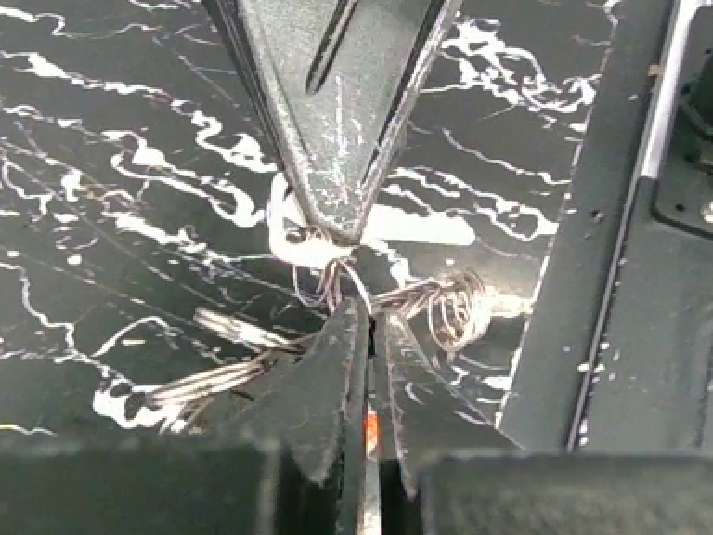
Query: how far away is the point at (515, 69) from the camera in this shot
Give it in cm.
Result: around 49.9 cm
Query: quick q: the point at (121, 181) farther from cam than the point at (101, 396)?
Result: yes
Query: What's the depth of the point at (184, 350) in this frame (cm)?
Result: around 40.1 cm
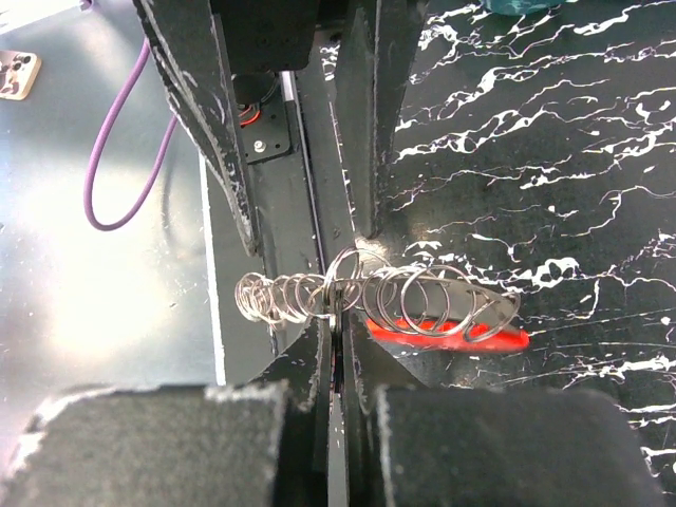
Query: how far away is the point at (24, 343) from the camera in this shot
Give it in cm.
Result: around 50.1 cm
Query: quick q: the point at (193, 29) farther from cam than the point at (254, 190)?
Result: no
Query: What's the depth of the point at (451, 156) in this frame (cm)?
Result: around 43.7 cm
